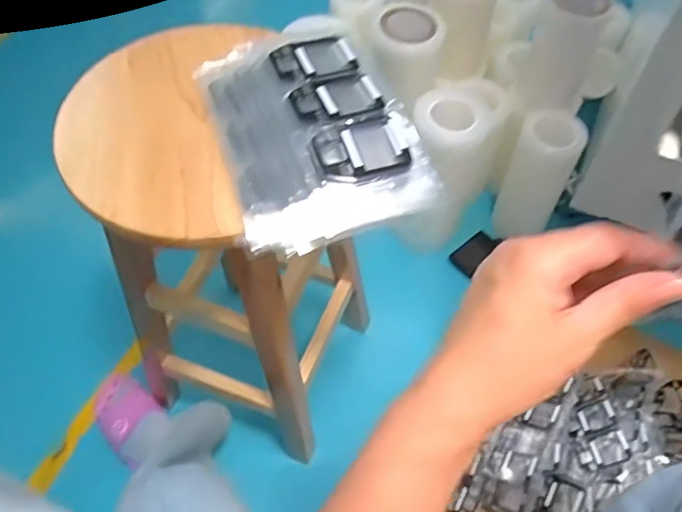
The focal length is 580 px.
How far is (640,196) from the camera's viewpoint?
1.080m

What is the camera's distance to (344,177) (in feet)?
1.535

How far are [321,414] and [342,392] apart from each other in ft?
0.206

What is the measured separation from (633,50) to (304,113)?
41.56 inches

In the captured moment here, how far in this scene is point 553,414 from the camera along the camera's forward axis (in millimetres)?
919

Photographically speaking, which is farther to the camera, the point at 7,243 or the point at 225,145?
the point at 7,243

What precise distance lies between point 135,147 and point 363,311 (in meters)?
0.585

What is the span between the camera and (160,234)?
0.498 metres

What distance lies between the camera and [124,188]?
0.526m

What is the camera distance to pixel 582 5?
940mm

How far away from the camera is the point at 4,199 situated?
162.8cm

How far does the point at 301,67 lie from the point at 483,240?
77.6 centimetres

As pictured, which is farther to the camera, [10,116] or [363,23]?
[10,116]

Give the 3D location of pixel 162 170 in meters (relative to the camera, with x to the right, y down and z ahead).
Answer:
(-0.164, -0.079, 0.543)

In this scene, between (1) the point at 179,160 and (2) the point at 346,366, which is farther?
(2) the point at 346,366

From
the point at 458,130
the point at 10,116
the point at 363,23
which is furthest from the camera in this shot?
the point at 10,116

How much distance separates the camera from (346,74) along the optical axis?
1.747 feet

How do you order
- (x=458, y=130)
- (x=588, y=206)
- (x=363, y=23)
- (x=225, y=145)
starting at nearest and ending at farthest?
(x=225, y=145)
(x=458, y=130)
(x=588, y=206)
(x=363, y=23)

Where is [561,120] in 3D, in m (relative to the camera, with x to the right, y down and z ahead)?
(0.389, -0.239, 0.993)

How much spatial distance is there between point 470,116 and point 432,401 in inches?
31.99

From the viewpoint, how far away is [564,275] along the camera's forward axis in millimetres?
263

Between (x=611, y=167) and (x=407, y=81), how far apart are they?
44.3 centimetres

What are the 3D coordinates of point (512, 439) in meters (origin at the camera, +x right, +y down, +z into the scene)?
(0.279, 0.299, 0.924)
